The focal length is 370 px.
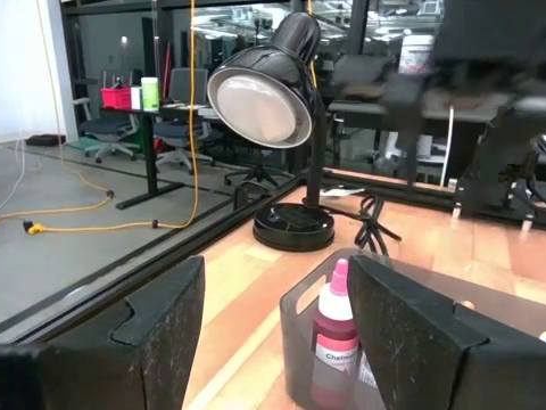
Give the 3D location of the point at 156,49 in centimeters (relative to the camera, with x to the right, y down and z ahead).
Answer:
(-112.3, -149.2, 346.8)

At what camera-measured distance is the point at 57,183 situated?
322.6cm

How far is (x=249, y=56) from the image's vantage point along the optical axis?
0.384 m

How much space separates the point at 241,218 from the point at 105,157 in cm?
391.1

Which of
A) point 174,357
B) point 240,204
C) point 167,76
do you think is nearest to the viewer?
point 174,357

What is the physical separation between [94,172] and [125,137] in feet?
1.569

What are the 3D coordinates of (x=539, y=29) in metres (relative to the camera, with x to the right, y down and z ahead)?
(0.136, -0.090, 0.198)

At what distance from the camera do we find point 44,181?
327.6cm

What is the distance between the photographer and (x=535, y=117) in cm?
23.9

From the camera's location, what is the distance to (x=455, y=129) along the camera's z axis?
95.6 cm

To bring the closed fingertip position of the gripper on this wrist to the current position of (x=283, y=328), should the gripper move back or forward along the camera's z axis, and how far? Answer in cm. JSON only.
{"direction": "forward", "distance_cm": 17.2}

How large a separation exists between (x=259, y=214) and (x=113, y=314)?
0.517 meters

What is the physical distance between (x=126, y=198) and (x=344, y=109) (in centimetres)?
236.1

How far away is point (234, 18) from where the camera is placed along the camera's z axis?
3.733m

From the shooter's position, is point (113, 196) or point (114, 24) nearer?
point (113, 196)

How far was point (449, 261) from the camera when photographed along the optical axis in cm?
54.1

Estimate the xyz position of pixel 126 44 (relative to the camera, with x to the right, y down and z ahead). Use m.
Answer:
(-1.605, -1.753, 3.930)

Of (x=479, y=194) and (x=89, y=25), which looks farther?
(x=89, y=25)

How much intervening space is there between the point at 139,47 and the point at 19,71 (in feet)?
4.479

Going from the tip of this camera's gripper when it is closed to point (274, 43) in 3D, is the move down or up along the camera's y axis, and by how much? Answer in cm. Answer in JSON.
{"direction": "up", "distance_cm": 20.3}

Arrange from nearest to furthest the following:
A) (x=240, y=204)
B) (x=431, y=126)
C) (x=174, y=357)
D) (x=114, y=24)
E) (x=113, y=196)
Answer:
(x=174, y=357)
(x=240, y=204)
(x=431, y=126)
(x=113, y=196)
(x=114, y=24)

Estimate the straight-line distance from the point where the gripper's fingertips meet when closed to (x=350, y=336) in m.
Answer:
0.159

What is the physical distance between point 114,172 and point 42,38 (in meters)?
1.878

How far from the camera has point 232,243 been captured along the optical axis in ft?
1.824

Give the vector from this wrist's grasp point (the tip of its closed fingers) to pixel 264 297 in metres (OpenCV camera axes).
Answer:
(-0.013, 0.088, 0.319)

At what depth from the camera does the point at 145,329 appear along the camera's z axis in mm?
61

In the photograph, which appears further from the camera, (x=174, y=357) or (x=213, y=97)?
(x=213, y=97)
